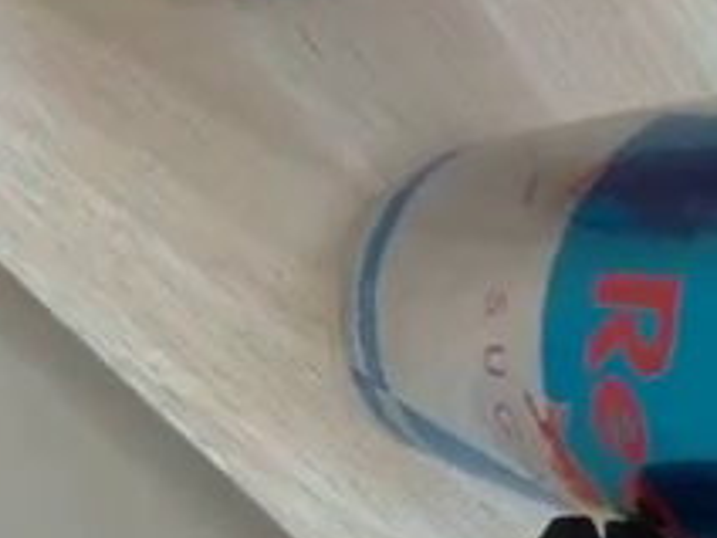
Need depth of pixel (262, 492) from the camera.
7 in
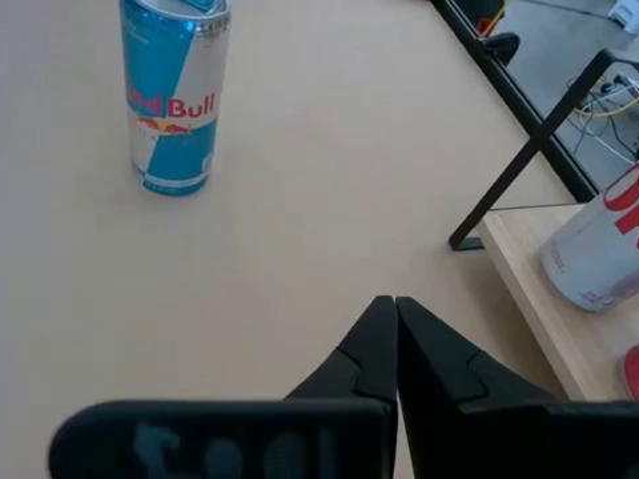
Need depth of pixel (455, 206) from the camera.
16 in
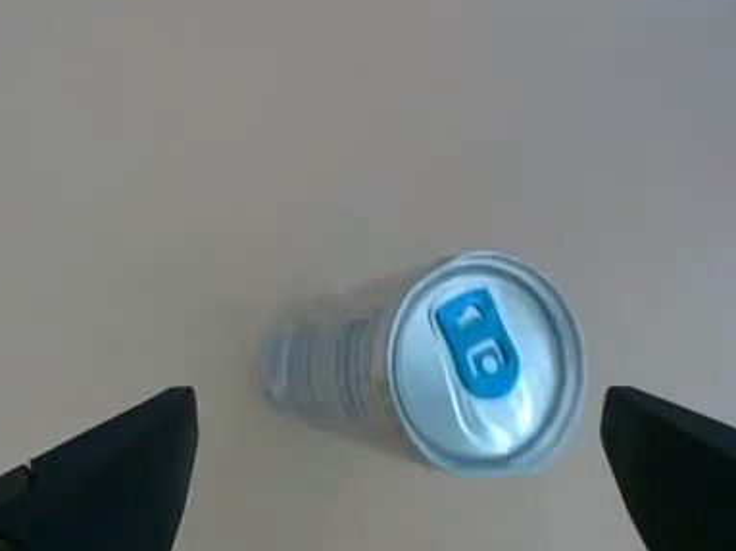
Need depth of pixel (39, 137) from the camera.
10 in
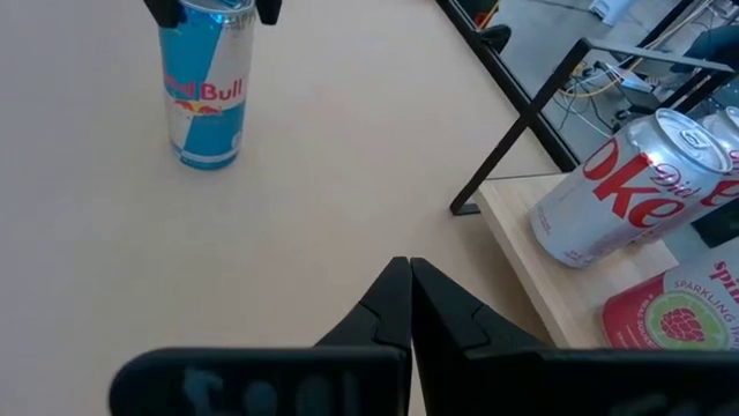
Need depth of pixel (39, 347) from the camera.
8 in
